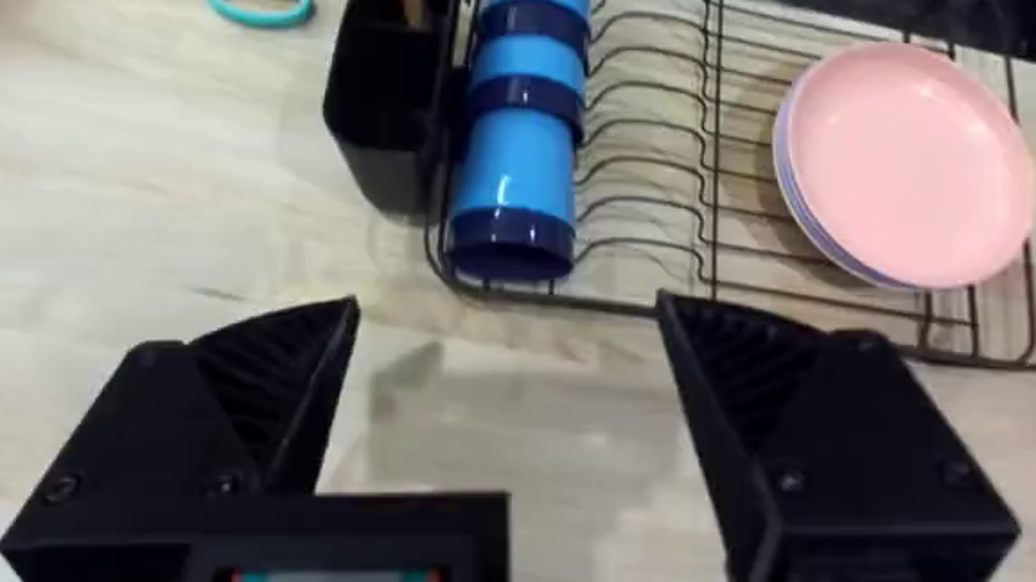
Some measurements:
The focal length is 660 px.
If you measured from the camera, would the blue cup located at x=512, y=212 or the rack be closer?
The blue cup
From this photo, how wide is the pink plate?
About 6.9 inches
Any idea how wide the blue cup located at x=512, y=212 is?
About 2.5 inches
